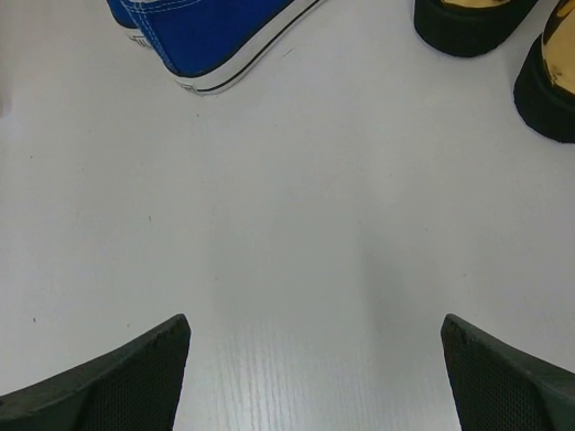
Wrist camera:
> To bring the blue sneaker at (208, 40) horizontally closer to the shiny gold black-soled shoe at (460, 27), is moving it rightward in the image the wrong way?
no
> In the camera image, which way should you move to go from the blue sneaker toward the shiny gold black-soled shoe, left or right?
right
